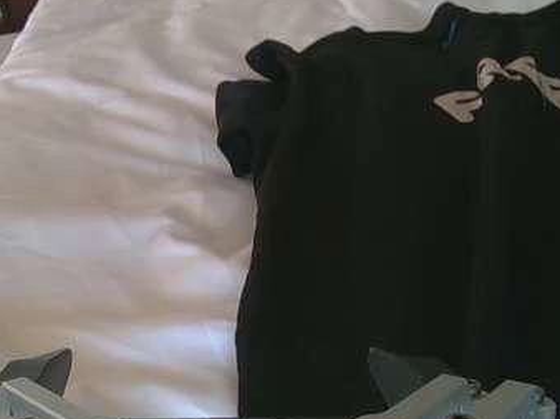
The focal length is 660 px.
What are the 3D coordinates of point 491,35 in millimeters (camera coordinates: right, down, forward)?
(190, -159, 627)

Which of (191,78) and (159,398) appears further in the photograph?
(191,78)

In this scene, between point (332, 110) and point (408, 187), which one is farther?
point (332, 110)

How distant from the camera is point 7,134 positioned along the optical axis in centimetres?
50.6

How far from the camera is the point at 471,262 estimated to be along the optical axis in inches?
13.92

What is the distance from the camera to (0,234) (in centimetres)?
37.3

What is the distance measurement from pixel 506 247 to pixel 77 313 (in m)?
0.223

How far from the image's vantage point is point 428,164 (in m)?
0.436

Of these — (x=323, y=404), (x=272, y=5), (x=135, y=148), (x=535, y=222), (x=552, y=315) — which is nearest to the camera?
(x=323, y=404)

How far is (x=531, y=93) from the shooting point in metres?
0.501

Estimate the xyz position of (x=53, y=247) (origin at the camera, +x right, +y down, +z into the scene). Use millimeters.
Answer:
(-132, 22, 368)

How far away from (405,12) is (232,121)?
37.1cm

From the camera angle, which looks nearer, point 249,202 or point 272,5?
point 249,202

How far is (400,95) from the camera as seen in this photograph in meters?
0.519

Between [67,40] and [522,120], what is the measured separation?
55.0 cm

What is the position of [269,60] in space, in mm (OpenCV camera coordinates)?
(-11, -137, 607)

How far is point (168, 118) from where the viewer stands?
22.11 inches

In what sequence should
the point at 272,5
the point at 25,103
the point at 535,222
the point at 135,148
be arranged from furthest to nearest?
the point at 272,5 → the point at 25,103 → the point at 135,148 → the point at 535,222

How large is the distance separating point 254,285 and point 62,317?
100mm

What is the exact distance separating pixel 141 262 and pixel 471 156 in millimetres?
223

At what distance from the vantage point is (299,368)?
0.294 m

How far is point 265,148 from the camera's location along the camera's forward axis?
45.7cm

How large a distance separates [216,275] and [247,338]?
55 millimetres
